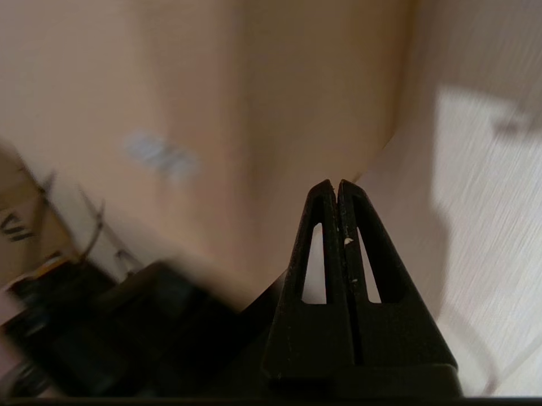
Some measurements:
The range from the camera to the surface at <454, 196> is 28 centimeters.
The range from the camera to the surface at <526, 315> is 31 centimeters.
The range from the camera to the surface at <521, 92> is 21 centimeters.
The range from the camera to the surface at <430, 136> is 26 centimeters.
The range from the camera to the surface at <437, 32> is 22 centimeters.
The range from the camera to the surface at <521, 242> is 27 centimeters.
